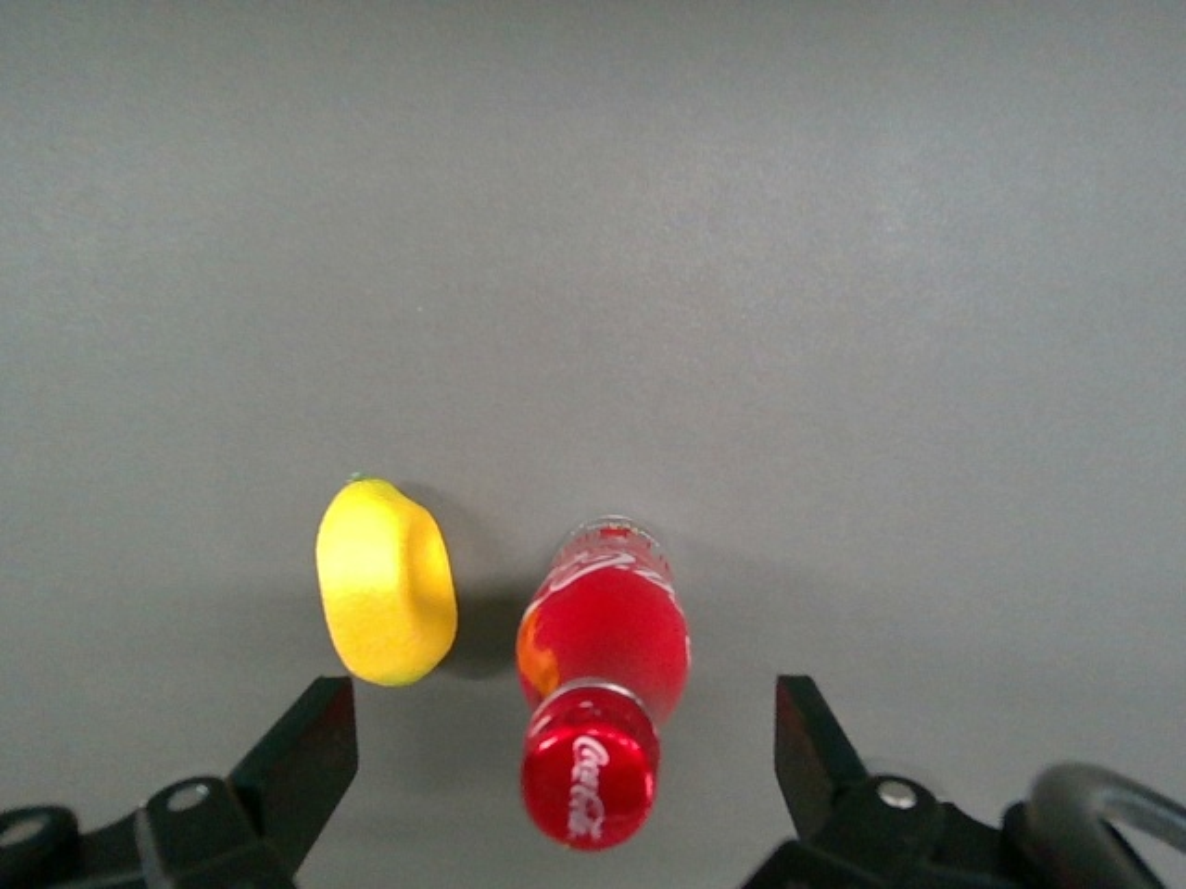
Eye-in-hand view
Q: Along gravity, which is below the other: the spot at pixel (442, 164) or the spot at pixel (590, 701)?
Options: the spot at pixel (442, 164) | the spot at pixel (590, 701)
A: the spot at pixel (442, 164)
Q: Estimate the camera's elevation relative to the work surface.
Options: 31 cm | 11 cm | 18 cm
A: 31 cm
